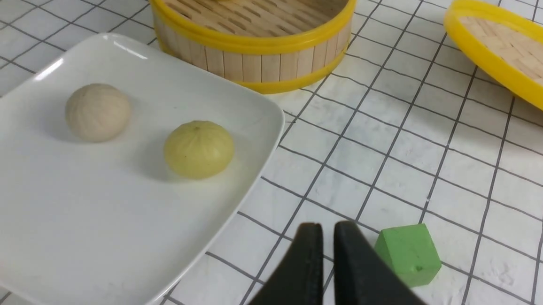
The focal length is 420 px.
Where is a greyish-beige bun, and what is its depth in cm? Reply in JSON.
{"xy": [97, 111], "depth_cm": 35.4}
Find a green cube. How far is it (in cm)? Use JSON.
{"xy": [408, 253], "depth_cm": 30.4}
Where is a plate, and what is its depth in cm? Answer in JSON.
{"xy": [144, 211], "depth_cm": 33.9}
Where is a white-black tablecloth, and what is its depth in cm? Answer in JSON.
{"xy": [422, 145], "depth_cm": 42.1}
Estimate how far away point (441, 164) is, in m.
0.406
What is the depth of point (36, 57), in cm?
46.2
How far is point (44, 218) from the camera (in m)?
0.328
